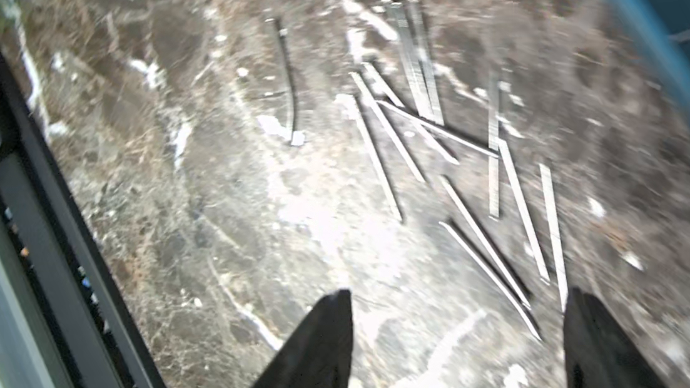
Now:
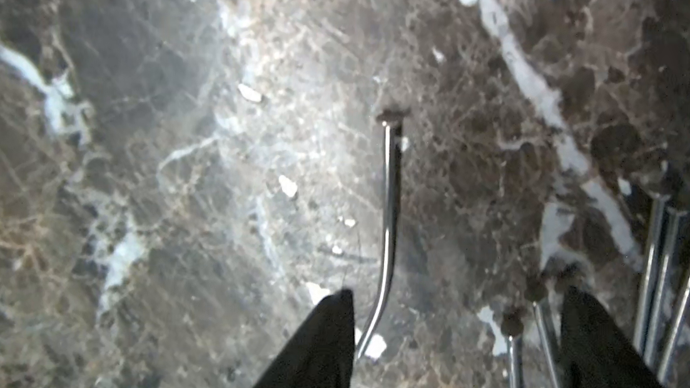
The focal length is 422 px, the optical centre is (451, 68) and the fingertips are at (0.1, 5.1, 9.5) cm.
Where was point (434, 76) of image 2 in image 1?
out of view
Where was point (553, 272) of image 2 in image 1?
[363, 63]
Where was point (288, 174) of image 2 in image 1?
[241, 66]
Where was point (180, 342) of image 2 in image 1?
[211, 173]
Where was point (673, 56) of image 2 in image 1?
out of view
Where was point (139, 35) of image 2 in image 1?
[178, 33]
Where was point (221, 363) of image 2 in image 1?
[230, 178]
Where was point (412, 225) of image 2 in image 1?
[296, 67]
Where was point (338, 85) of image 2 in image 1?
[252, 19]
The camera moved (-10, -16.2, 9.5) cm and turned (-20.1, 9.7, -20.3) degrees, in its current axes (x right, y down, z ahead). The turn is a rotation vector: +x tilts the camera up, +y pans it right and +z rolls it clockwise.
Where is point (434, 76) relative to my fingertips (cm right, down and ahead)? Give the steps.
In image 1: out of view, so can't triangulate
Depth ≈ 10.9 cm
Right of the camera = (x - centre x) · depth / focal length = (434 - 451) · 10.9 / 422 = -0.4 cm
Down from the camera = (y - centre y) · depth / focal length = (76 - 68) · 10.9 / 422 = 0.2 cm
Offset = (right, down, depth) - fingertips = (-0.4, 0.2, 10.9) - (0.1, 5.1, 9.5) = (-0.5, -4.9, 1.4) cm
Between the fingers? no
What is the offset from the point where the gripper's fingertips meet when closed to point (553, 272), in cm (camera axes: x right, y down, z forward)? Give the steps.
In image 1: (363, 63)
Lens distortion: small
Without the rotation = (363, 63) rotated by (20.1, -9.7, 20.3) degrees = (312, -144)
Parallax in y = -144 - 272 = -416 px
Pixels from centre = -144 - 68 = -212 px
Depth = (focal length · move down - pixels from centre · move ahead) / parallax = (422 · (-16.2) - (-212) · 9.5) / (-416) = (-6836.4 - (-2014)) / (-416) = -4822.4 / (-416) = 11.6 cm
Right of the camera ≈ 2.8 cm
Down from the camera ≈ 5.2 cm
Offset = (right, down, depth) - fingertips = (2.8, 5.2, 11.6) - (0.1, 5.1, 9.5) = (2.7, 0.1, 2.1) cm
Between the fingers? no
